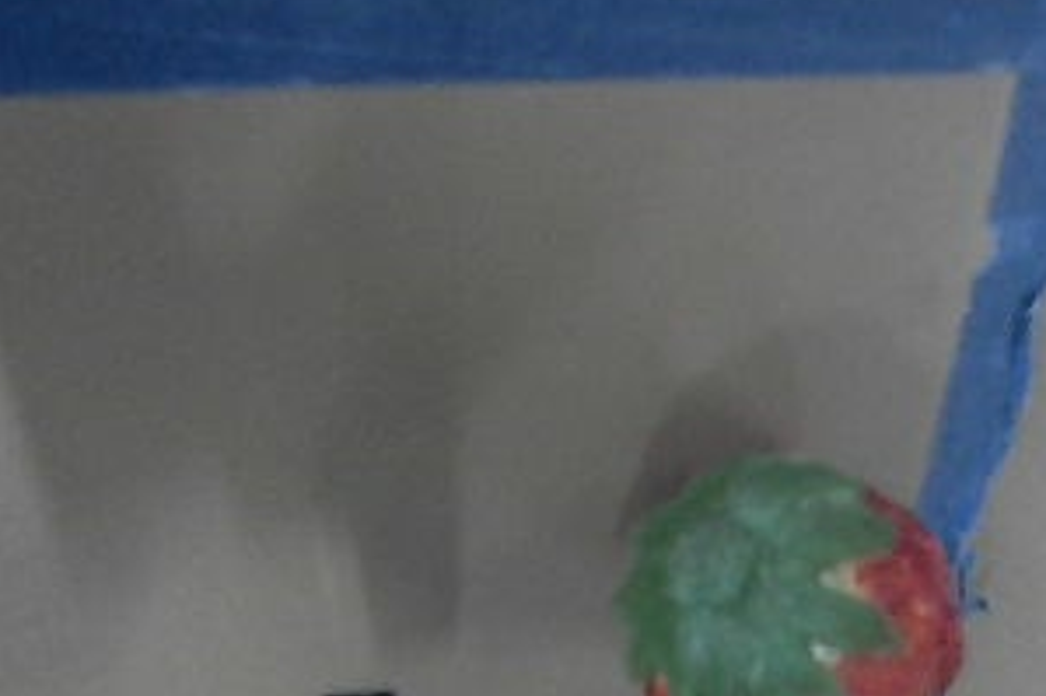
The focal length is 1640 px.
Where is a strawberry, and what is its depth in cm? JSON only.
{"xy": [788, 599], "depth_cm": 14.1}
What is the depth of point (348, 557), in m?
0.15
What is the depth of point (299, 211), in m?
0.13
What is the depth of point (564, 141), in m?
0.14
